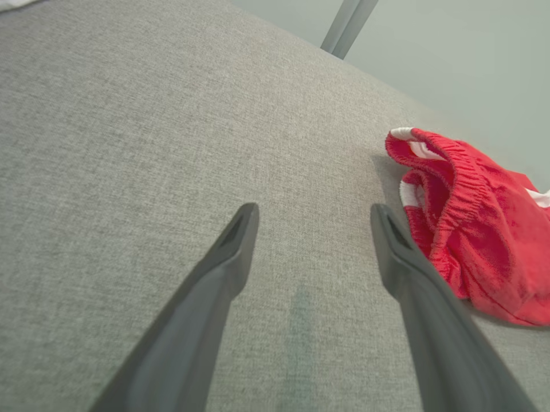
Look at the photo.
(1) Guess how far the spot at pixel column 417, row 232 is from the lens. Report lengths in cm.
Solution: 18.9
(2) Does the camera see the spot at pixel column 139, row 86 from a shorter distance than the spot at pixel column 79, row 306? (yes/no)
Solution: No
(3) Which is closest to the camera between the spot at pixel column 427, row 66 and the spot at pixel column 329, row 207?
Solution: spot at pixel column 329, row 207
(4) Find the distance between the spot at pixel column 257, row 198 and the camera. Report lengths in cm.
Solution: 15.7
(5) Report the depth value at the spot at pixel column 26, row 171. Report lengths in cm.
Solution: 12.3
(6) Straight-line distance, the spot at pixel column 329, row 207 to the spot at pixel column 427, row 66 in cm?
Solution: 69.8
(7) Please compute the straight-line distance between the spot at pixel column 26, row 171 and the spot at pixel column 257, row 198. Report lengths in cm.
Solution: 10.0
